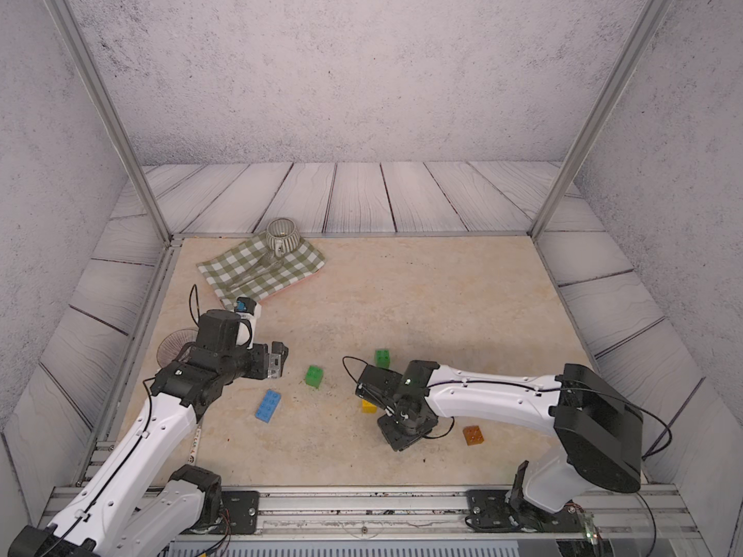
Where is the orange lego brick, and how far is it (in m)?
(472, 434), 0.827 m
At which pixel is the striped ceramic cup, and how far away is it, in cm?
(283, 237), 113.1 cm
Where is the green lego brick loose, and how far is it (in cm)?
(313, 375), 90.0 cm
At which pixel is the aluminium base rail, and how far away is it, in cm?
(634, 520), 74.2 cm
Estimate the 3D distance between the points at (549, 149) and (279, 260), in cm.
80.0
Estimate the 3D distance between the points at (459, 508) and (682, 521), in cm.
41.6
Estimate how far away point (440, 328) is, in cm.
101.6
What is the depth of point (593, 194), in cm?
100.5
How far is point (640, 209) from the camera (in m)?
0.85
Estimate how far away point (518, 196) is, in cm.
117.7
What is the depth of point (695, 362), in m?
0.73
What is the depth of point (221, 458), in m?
0.82
